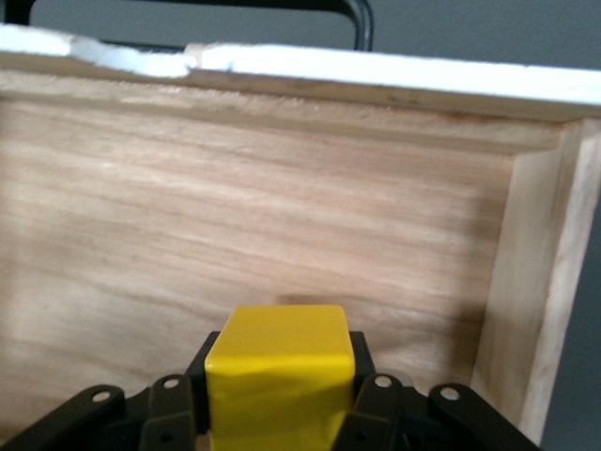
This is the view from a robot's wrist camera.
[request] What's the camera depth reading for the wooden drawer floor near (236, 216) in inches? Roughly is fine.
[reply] 8 in, roughly.
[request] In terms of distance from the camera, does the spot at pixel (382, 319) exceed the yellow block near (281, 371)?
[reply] Yes.
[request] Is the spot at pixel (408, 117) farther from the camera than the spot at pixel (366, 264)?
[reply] No.
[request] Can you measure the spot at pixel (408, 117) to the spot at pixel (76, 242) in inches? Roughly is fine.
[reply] They're about 8 in apart.
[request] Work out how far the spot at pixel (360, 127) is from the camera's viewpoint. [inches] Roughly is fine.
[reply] Maybe 6 in.
